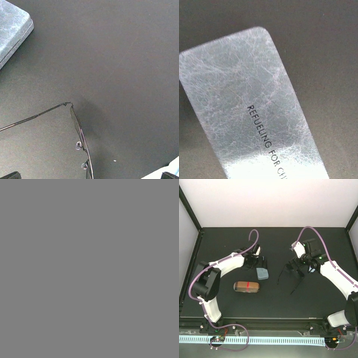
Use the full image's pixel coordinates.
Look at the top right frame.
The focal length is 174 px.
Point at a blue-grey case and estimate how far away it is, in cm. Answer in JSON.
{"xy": [244, 115], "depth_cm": 11.3}
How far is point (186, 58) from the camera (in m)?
0.10
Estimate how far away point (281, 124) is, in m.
0.12
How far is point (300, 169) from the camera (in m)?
0.12
